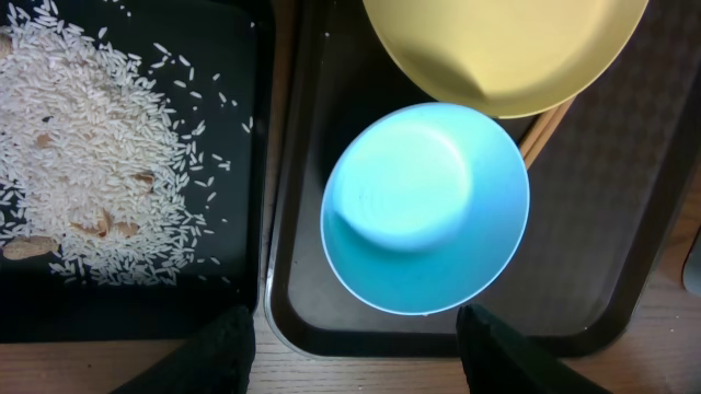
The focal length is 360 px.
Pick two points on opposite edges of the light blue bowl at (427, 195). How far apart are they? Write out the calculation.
Physical span ~ 12.1 cm
Edges: (346, 287), (503, 130)
Span in the image = sqrt((503 - 346)**2 + (287 - 130)**2) = 222 px
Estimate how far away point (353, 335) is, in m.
0.259
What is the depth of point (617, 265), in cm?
29.2
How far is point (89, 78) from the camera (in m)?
0.179
